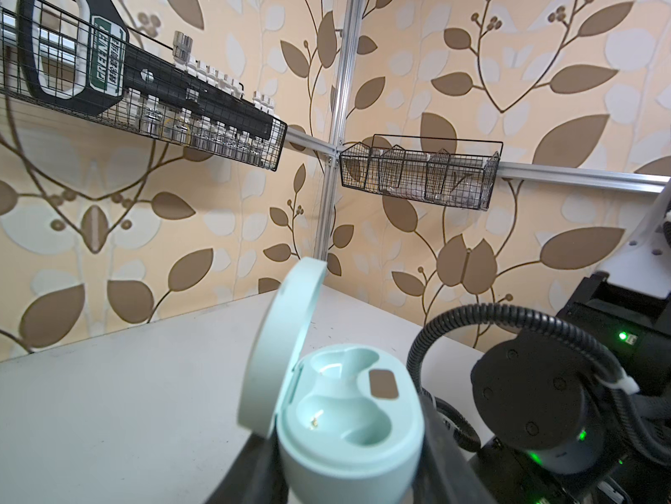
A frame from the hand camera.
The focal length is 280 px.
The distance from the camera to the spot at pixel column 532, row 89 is sixty-two centimetres.
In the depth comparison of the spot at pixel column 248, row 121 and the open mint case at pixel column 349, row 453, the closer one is the open mint case at pixel column 349, row 453.
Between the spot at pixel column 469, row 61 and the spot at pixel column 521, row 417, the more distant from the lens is the spot at pixel column 469, row 61.
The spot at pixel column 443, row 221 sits seventy-six centimetres from the camera.
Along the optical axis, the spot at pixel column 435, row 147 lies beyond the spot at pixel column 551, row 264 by thirteen centimetres.
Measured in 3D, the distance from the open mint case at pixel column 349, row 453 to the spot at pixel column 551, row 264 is seventy-four centimetres.
